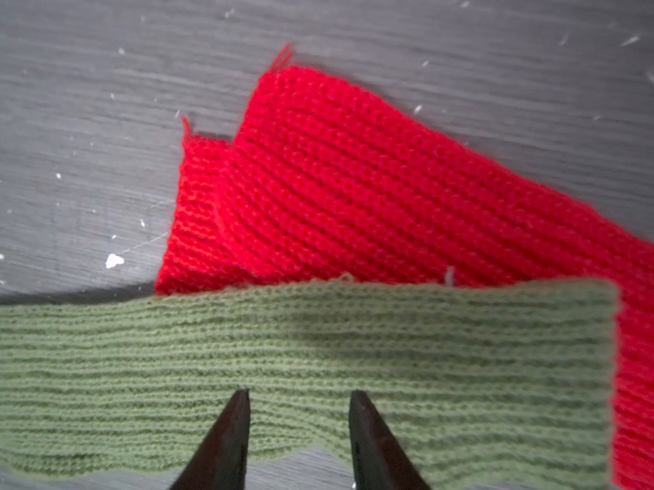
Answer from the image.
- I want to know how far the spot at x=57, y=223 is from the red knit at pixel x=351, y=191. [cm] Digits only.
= 15.7
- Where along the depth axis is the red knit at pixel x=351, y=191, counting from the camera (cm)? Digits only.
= 12.4
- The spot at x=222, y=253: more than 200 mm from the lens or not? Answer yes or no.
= no
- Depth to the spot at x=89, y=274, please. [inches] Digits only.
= 5.6
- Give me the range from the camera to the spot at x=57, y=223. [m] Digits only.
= 0.139
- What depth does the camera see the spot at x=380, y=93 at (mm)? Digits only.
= 122
